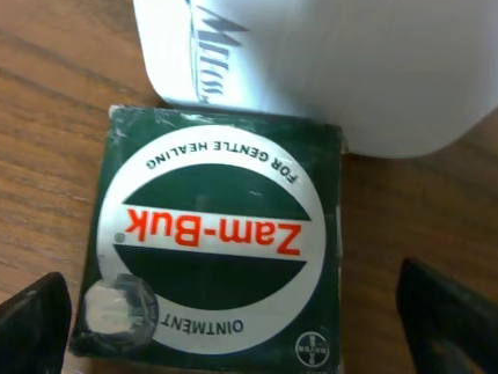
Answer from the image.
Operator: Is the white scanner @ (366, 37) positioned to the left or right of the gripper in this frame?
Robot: Right.
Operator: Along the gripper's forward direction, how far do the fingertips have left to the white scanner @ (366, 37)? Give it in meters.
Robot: 0.011 meters.
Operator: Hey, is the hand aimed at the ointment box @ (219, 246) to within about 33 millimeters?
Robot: Yes.
